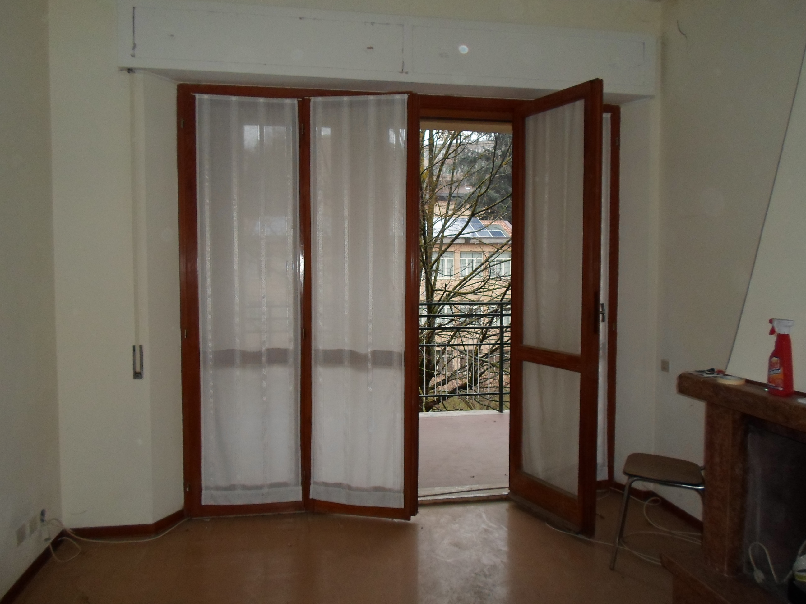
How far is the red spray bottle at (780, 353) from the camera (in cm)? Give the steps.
Edges: (780, 318), (780, 396)
Actual size: about 26.5 cm
Apparent size = 396 - 318 = 78 px
Focal length: about 580 px
Distance = focal length * actual size / apparent size = 580 * 26.5 / 78 = 197.1 cm
